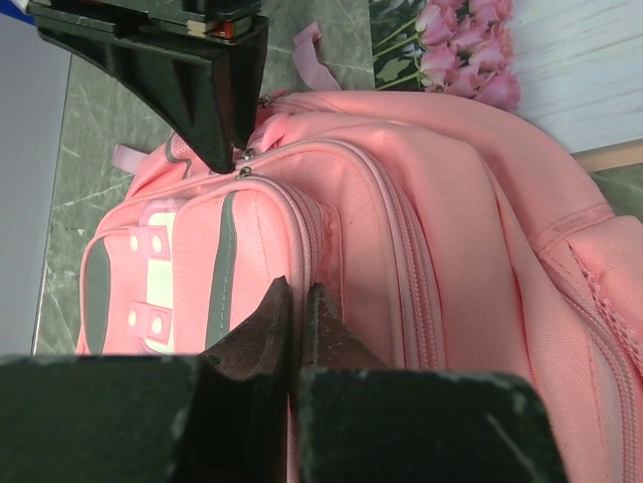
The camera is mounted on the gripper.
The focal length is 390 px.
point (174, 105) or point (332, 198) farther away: point (174, 105)
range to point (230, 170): 10 in
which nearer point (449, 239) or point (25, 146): point (449, 239)
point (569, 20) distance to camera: 8 in
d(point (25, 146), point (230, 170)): 21 in
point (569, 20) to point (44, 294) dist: 26 in
